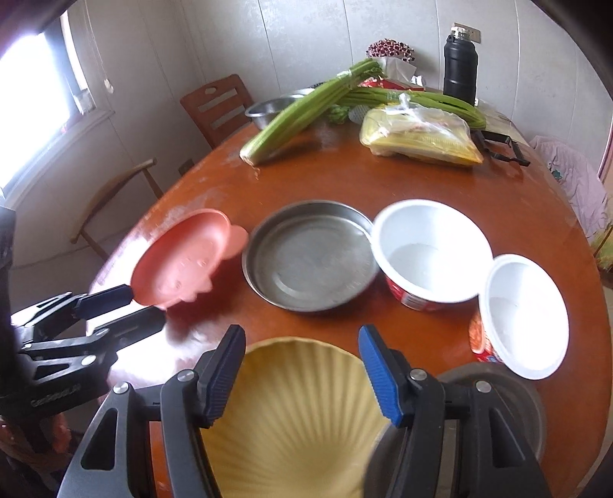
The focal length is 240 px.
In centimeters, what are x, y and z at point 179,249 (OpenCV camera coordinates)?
(-16.8, -2.4, 28.7)

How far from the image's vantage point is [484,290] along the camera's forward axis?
0.441 ft

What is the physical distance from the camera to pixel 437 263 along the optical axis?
0.209 meters

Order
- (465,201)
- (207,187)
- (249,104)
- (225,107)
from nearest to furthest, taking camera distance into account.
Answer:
(465,201) < (207,187) < (225,107) < (249,104)

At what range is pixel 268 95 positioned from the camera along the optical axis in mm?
1011

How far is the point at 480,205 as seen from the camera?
0.256 m

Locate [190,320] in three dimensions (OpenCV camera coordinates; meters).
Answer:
(-0.121, 0.056, 0.226)

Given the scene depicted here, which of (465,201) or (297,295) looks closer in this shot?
(297,295)

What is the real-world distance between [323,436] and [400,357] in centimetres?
10.5

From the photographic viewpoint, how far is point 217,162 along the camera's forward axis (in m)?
0.447

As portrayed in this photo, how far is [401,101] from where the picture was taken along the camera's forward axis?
313 mm

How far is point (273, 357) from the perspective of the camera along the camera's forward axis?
0.549 ft

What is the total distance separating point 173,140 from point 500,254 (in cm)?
137.8

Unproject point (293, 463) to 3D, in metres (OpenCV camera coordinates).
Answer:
(-0.008, 0.147, 0.131)

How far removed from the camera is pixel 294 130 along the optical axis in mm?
383

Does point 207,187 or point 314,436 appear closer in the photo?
point 314,436

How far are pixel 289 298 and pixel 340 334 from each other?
0.196ft

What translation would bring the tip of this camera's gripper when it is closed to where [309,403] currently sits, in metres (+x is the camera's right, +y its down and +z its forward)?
(0.003, 0.065, 0.026)

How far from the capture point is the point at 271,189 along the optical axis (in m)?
0.339

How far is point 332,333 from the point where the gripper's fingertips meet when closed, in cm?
7.4

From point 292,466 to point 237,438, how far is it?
4.8 cm

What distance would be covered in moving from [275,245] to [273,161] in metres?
0.213

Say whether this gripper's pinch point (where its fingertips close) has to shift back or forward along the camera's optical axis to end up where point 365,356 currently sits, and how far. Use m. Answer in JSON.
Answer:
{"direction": "back", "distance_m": 0.025}

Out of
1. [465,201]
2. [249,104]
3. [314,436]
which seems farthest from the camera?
[249,104]

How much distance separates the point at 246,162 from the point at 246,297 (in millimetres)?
302

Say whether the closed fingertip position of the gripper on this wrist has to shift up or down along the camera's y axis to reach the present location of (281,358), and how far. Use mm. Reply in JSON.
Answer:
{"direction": "down", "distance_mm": 32}

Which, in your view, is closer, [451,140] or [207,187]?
[451,140]
